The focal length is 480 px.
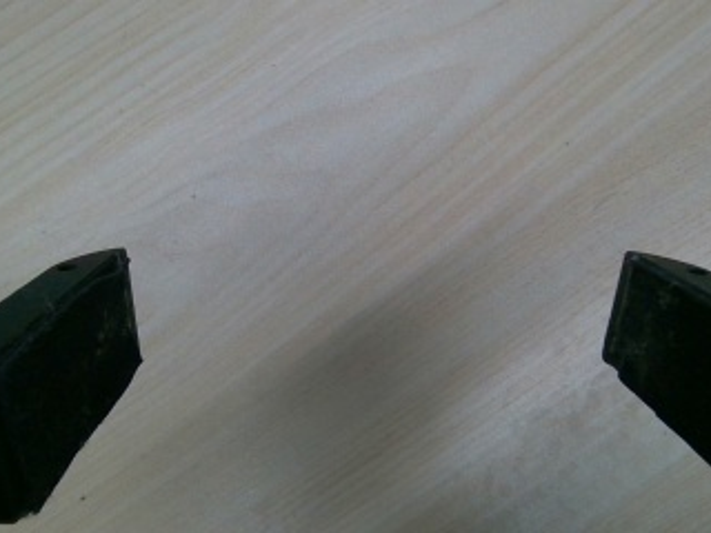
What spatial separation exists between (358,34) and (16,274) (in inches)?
5.37

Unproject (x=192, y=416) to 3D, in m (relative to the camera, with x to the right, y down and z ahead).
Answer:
(-0.050, 0.046, 0.146)

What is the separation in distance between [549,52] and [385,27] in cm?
5.3

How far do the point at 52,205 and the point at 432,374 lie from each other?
13.3 centimetres

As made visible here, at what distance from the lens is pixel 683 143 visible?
0.152 metres

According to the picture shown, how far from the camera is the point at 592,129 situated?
15.3 cm

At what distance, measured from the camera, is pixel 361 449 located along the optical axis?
14.4 centimetres

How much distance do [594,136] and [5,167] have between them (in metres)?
0.192

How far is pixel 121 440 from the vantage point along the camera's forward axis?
14.6cm

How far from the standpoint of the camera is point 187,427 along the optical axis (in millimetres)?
146

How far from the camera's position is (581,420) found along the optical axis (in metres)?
0.144

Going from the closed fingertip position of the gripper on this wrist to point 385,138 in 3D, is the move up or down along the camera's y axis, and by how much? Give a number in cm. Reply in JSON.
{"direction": "up", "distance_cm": 4.8}

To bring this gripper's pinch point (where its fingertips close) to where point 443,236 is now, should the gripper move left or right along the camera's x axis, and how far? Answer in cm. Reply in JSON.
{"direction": "right", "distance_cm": 2.2}

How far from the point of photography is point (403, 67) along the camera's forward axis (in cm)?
15.7

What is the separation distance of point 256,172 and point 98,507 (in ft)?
0.376

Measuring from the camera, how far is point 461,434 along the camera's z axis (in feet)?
0.473

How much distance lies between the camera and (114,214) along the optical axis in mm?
153

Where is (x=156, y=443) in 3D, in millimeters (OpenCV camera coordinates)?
(-61, 54, 145)

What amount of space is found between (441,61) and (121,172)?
0.361ft

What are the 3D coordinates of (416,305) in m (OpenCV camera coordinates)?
(0.018, 0.012, 0.148)

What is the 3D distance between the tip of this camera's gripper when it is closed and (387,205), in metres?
0.047

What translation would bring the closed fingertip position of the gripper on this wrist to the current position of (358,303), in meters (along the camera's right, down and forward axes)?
(-0.004, 0.004, 0.035)
